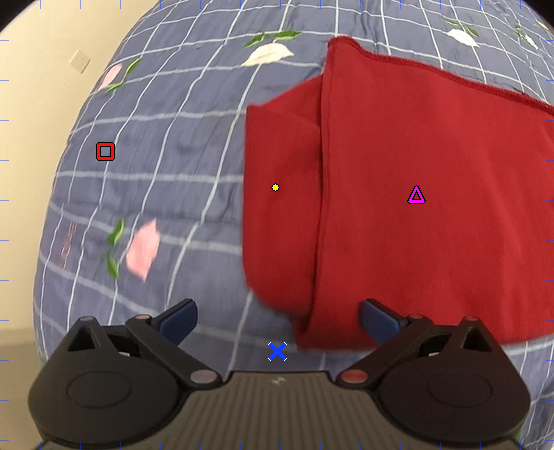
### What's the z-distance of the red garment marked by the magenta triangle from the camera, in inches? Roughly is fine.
6

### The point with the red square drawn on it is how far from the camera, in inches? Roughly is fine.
9

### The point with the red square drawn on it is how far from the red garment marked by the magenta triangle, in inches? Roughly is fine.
12

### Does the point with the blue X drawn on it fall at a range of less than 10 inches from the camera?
Yes

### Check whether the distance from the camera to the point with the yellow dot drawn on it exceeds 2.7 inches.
Yes

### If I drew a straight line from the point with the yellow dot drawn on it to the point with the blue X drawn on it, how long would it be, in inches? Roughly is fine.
5

